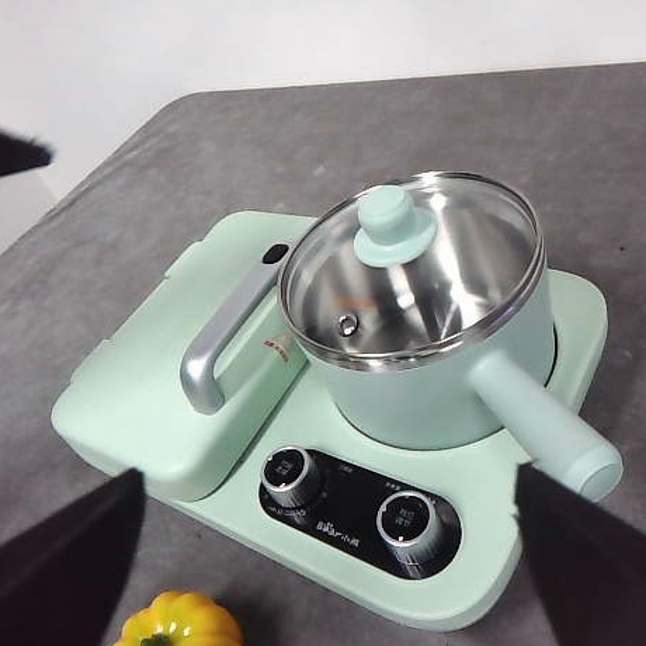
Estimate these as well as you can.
If y grows downward from the top of the photo, does the yellow pumpkin have a smaller y than the lid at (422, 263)?
Options: no | yes
no
If this image were mirrored top-to-bottom, would the lid then be to the right or left of the yellow pumpkin?
Options: left | right
right
If this photo were rotated 180 degrees, which would then sit nearer the top edge, the yellow pumpkin or the lid?
Options: the yellow pumpkin | the lid
the yellow pumpkin
Looking at a transparency of this image from the side where it reads correctly, is the lid to the left or right?
Options: right | left
right
For a person standing where the camera is and facing the same way, which hand, right or left, is nearer to the small mint-green cylindrical steamer pot at (452, 256)?
Options: left | right
right
If the gripper's lateral error is its position minus the yellow pumpkin's, with leftward positive in the camera view, is that error positive or negative?
Options: negative | positive
negative
